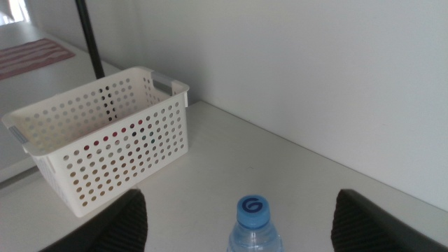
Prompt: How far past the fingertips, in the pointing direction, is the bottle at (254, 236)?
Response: 14.6 cm

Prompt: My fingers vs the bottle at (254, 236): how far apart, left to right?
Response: 2.2 cm to the right

